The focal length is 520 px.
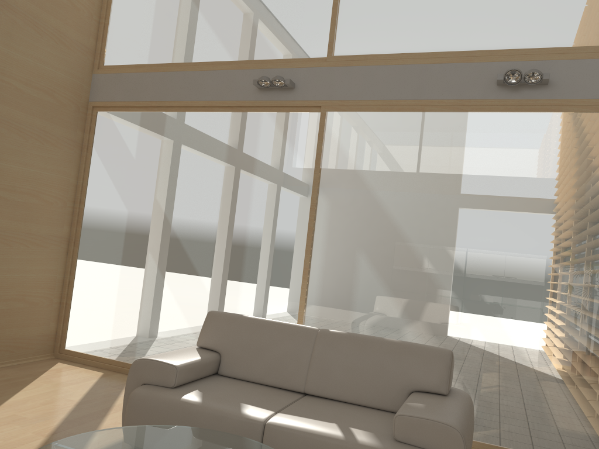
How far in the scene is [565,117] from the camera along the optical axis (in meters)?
3.85

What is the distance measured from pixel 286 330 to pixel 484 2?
3.00m

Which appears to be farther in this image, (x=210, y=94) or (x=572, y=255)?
(x=210, y=94)

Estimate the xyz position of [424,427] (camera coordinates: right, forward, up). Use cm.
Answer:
(63, 263, -103)

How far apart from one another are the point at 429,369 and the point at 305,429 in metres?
0.91

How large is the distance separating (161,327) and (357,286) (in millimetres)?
1979

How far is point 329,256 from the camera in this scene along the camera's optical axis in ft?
14.4

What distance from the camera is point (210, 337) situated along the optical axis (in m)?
3.73

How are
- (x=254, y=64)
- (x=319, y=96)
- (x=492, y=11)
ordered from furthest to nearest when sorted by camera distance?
(x=254, y=64), (x=319, y=96), (x=492, y=11)

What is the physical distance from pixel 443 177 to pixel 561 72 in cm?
115

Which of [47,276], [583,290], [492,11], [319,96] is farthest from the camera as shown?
[47,276]

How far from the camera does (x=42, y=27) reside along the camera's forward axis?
490cm

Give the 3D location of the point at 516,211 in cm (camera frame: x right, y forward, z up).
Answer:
(163, 391, 9)

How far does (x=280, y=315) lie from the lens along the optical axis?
14.9ft

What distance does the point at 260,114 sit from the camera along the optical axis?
4793mm

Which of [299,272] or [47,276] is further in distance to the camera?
[47,276]

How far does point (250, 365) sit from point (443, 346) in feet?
4.96

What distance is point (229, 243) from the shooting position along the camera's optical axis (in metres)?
4.78

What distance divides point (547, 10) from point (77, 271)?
491 centimetres

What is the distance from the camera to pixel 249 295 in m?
4.65

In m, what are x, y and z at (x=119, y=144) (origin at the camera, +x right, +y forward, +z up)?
(-1.85, 5.34, 0.83)

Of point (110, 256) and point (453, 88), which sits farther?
point (110, 256)

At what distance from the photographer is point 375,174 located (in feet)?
14.2
